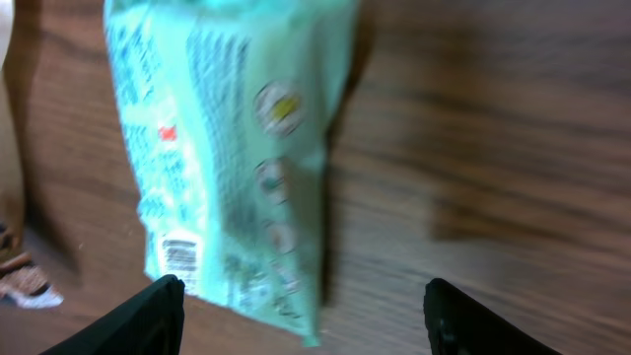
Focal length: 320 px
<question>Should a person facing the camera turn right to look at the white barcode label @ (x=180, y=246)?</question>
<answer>yes</answer>
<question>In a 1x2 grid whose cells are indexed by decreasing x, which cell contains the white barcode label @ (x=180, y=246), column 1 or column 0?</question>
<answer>column 1</answer>
